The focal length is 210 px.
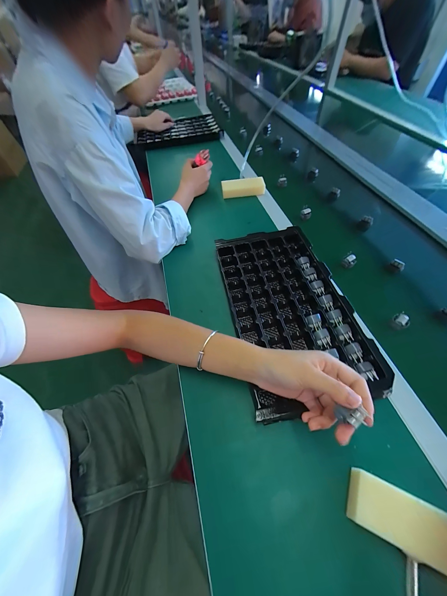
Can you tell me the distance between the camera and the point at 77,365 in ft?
3.36

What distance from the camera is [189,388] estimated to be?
32.6cm

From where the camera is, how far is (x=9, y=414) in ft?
0.64

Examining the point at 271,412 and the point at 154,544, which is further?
the point at 154,544

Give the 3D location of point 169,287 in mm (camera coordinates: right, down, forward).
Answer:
(-130, -24, 510)

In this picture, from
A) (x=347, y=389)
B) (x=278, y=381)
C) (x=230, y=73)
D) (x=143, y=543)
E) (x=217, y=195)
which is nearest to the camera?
(x=347, y=389)

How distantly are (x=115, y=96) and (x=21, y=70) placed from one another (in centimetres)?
76.2

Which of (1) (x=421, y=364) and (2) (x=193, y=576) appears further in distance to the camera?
(1) (x=421, y=364)

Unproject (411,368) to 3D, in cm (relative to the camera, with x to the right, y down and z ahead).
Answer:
(35.5, 13.4, 40.3)

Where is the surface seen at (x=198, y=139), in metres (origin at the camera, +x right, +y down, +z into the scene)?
(-0.100, -0.638, 0.855)

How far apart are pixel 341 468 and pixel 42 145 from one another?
725 millimetres

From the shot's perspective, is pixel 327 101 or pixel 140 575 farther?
pixel 327 101

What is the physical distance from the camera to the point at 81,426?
1.205 ft

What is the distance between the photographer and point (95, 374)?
105.1cm

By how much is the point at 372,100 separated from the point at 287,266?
1446mm

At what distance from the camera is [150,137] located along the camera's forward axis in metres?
0.87

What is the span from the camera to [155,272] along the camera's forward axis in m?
0.72

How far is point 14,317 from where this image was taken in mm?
219

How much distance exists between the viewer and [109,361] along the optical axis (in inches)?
42.43

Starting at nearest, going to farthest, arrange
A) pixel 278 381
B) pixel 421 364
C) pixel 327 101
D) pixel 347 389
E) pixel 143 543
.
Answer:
1. pixel 347 389
2. pixel 278 381
3. pixel 143 543
4. pixel 421 364
5. pixel 327 101

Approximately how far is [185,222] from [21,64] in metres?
0.43

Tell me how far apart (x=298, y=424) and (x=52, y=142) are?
0.65 m

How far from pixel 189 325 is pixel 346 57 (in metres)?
1.76
